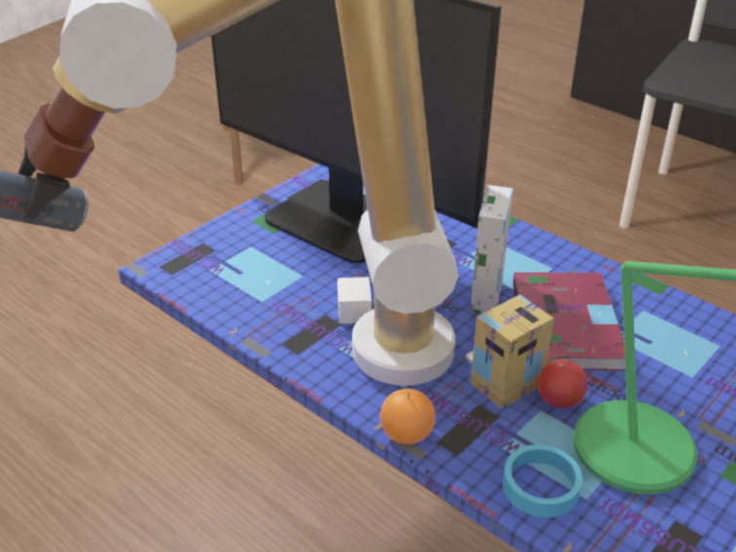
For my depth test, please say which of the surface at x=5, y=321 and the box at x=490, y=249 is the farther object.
The surface at x=5, y=321 sits farther back.
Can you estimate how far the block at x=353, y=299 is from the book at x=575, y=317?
About 0.32 m apart.
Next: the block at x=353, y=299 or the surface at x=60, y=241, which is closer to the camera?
Going with the block at x=353, y=299.
